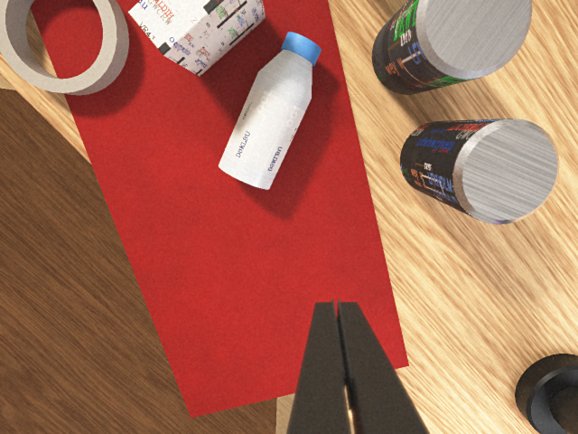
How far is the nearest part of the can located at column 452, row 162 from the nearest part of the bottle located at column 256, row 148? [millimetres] Roughly 94 mm
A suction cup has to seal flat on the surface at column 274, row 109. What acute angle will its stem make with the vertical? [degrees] Roughly 2°
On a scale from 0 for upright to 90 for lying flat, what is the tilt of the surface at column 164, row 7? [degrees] Roughly 90°
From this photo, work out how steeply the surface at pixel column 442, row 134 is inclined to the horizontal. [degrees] Roughly 90°
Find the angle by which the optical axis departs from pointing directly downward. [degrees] Roughly 13°
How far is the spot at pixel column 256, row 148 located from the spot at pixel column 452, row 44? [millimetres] Roughly 151 mm
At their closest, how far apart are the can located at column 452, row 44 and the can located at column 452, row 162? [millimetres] Roughly 27 mm
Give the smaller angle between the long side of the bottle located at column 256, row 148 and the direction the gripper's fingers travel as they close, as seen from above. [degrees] Roughly 63°
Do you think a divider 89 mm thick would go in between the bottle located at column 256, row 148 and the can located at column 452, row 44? No
